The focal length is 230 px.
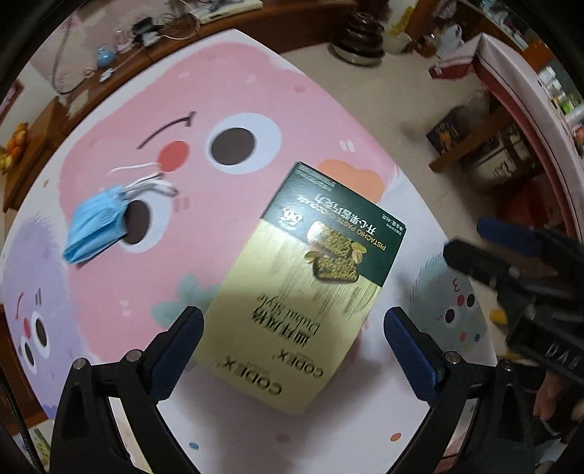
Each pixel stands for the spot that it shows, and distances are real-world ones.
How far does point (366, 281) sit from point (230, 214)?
11.3 cm

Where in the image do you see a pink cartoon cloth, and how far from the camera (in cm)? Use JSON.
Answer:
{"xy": [256, 109], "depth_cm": 18.8}

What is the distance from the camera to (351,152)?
185 millimetres

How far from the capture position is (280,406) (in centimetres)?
12.5

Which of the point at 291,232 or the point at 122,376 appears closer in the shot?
the point at 122,376

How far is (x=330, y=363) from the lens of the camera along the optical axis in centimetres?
13.1

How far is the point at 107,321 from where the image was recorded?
15.3 cm

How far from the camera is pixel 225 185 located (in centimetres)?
17.5

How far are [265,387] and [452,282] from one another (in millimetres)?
186

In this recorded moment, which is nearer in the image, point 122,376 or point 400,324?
point 122,376

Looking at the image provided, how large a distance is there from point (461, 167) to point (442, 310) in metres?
1.199

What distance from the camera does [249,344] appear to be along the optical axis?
131 mm

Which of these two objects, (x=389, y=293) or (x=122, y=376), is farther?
(x=389, y=293)

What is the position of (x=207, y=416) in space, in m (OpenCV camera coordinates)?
(-0.074, 0.150, 0.147)

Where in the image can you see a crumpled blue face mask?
(97, 226)

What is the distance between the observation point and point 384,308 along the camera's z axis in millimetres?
167

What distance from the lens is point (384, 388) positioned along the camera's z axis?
158 millimetres

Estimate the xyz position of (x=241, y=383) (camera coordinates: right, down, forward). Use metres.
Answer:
(-0.033, 0.090, 0.126)

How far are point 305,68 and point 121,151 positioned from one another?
1214 millimetres
